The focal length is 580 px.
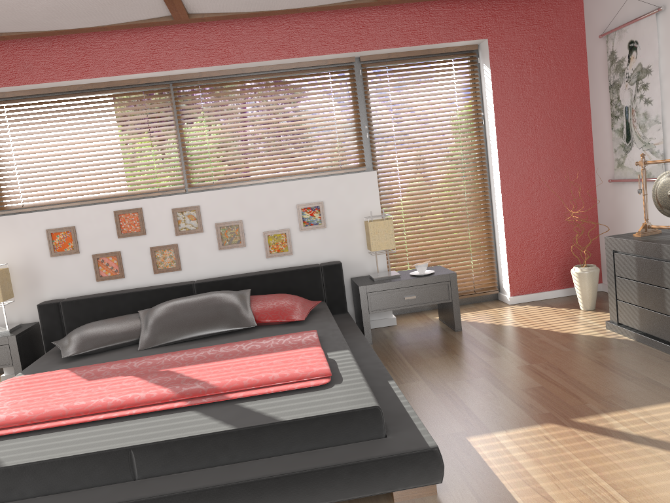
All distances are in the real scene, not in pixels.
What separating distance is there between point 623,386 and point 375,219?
2134mm

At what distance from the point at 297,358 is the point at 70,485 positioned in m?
1.06

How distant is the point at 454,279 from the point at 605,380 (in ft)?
4.42

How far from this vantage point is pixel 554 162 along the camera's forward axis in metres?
4.65

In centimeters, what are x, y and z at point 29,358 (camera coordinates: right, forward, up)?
(-207, 394, -73)

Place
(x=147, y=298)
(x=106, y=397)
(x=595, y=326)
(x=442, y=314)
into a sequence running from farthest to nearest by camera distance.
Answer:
(x=442, y=314), (x=147, y=298), (x=595, y=326), (x=106, y=397)

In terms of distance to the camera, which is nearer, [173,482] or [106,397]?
[173,482]

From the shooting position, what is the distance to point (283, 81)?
452cm

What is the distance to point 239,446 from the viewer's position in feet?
6.95

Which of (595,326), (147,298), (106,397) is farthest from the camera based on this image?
(147,298)

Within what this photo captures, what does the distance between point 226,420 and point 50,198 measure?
9.80 ft

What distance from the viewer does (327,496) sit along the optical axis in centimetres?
202

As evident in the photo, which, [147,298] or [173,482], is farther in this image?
[147,298]

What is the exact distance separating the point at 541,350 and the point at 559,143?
1.93m

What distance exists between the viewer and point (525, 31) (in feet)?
14.8

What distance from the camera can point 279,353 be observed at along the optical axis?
286 centimetres

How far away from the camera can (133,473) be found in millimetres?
2090

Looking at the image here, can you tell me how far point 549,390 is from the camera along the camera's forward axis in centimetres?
289

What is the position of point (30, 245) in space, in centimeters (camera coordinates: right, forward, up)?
(-218, 415, 4)

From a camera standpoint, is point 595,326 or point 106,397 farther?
point 595,326

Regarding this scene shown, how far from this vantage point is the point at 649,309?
132 inches

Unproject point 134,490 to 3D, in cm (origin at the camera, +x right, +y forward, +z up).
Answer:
(-69, 201, -83)

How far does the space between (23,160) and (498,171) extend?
367 cm
